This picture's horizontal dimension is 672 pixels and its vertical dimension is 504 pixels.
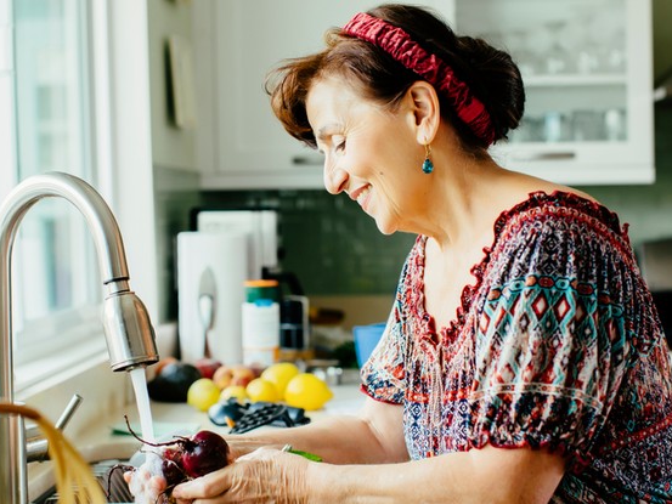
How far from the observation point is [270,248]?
290 centimetres

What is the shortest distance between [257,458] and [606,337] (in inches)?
19.3

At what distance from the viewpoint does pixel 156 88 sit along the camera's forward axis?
271 cm

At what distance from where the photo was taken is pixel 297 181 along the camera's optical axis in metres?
3.16

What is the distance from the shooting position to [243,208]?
292cm

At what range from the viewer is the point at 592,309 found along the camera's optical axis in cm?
121

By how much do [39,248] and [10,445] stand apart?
1253mm

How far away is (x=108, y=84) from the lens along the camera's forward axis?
2616 millimetres

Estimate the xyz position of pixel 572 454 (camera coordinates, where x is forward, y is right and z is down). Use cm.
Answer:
(122, 29, 25)

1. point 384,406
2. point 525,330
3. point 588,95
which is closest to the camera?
point 525,330

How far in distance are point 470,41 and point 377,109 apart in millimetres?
174

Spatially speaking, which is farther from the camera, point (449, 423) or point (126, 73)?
point (126, 73)

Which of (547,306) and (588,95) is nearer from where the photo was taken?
(547,306)

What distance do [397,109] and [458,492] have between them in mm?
543

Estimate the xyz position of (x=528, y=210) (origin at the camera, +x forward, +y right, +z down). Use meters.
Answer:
(1.30, 0.25, -0.05)

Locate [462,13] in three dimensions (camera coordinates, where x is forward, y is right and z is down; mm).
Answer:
(3243, 414, -781)

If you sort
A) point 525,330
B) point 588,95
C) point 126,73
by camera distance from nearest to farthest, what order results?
point 525,330, point 126,73, point 588,95

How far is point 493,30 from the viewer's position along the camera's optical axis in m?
3.23

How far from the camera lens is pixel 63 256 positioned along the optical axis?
2.48 metres

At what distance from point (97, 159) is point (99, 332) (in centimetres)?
46

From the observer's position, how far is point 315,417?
2.15m

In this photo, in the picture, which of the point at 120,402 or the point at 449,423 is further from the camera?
the point at 120,402

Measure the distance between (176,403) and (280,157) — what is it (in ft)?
3.44
